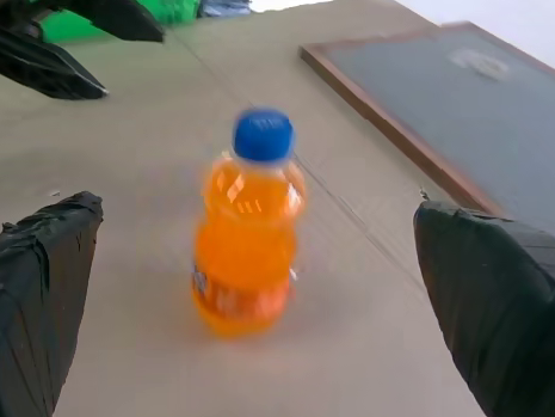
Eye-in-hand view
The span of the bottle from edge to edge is 0.05m.
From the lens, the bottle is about 0.22m away.
